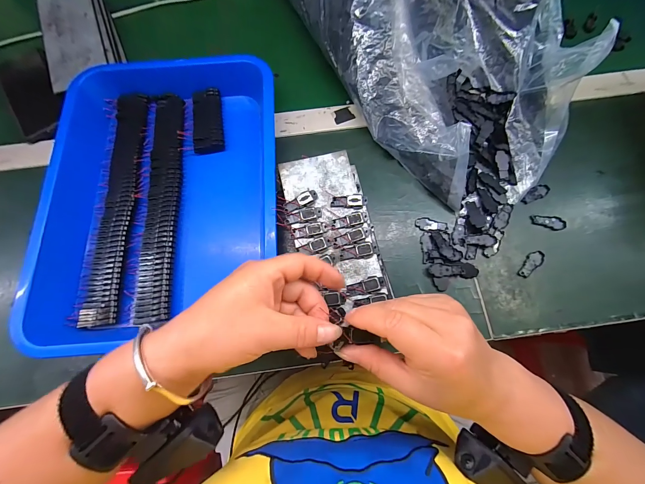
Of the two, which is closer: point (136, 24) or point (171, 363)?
point (171, 363)

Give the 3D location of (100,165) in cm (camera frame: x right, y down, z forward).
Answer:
(-30.0, -10.4, 37.4)

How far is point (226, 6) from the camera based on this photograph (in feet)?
1.55

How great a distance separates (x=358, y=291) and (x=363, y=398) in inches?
5.37

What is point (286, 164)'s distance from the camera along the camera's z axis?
0.31 metres

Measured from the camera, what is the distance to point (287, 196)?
12.03 inches

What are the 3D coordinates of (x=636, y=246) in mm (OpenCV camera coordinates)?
(397, 5, 349)

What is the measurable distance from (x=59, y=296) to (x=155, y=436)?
0.22m

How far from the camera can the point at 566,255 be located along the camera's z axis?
1.108 ft

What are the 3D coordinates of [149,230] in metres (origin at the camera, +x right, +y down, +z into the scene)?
(-0.206, -0.014, 0.329)

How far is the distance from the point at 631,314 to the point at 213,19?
0.72 metres

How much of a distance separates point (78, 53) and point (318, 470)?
60.2cm

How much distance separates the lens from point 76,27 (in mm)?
418

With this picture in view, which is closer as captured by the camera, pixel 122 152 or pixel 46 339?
pixel 46 339

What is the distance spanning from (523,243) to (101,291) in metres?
0.50

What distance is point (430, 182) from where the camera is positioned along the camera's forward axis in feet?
1.14

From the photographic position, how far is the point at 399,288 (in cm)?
31.9

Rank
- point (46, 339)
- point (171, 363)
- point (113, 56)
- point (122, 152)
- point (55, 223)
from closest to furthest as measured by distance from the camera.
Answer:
point (171, 363) → point (46, 339) → point (55, 223) → point (122, 152) → point (113, 56)

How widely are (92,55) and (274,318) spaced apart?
0.50 metres

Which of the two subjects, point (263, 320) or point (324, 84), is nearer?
point (263, 320)

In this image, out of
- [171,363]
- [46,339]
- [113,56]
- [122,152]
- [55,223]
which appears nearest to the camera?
[171,363]

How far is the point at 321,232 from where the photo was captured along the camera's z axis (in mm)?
290

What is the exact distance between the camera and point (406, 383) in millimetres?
193
